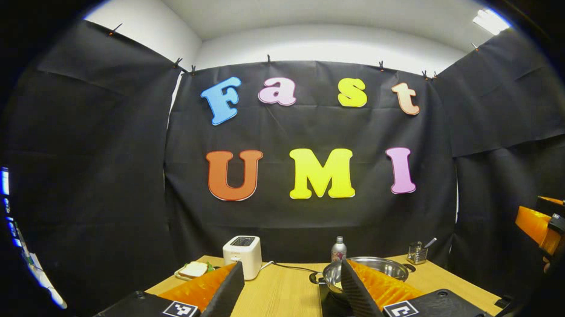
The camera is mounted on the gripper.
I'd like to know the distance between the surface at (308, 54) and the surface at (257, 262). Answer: About 166.1 cm apart.
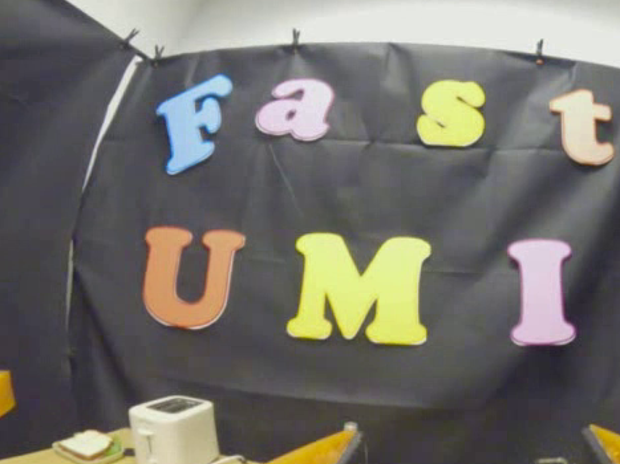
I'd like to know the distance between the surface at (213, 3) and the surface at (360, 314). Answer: About 236.4 cm apart.
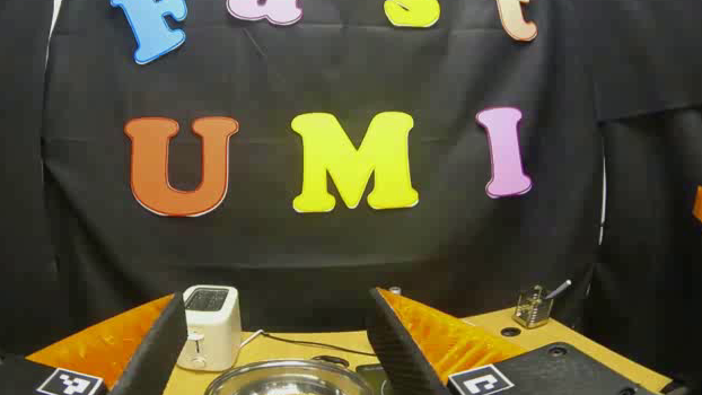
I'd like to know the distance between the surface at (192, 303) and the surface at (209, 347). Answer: About 12.6 cm apart.
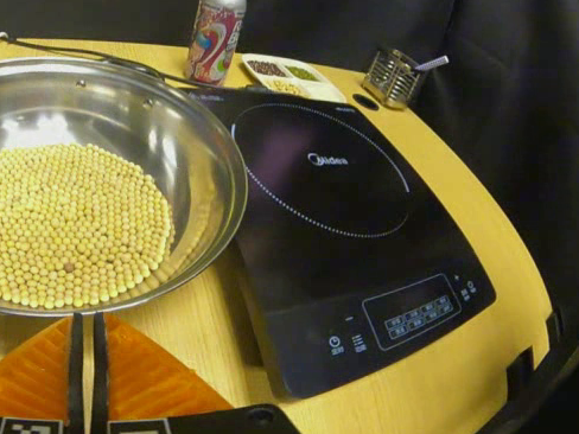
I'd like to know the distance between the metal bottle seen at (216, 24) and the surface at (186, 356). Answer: About 40.8 cm apart.
